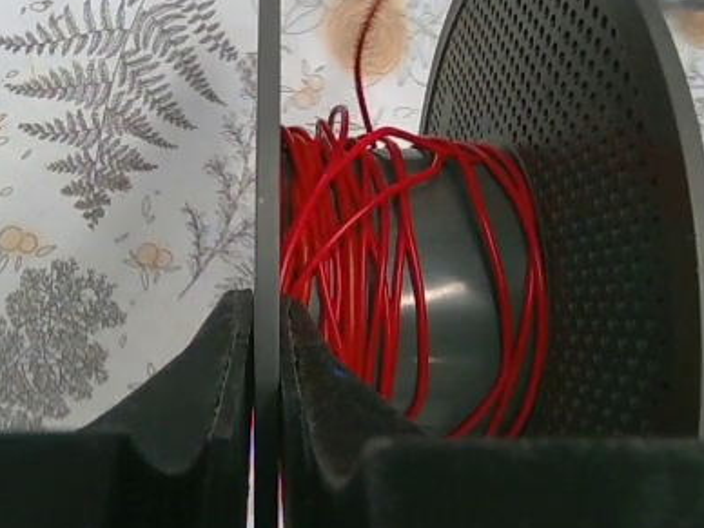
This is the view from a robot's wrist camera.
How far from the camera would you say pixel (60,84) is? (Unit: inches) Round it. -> Roughly 12 in.
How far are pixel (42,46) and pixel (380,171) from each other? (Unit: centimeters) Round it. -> Somewhere around 20 cm.
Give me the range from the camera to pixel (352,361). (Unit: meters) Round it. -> It's roughly 0.15 m from the lens.
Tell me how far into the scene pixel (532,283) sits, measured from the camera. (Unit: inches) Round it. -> Roughly 6 in from the viewpoint.
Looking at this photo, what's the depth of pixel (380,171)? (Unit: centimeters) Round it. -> That's 17 cm.
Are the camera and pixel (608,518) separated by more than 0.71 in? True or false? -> True.
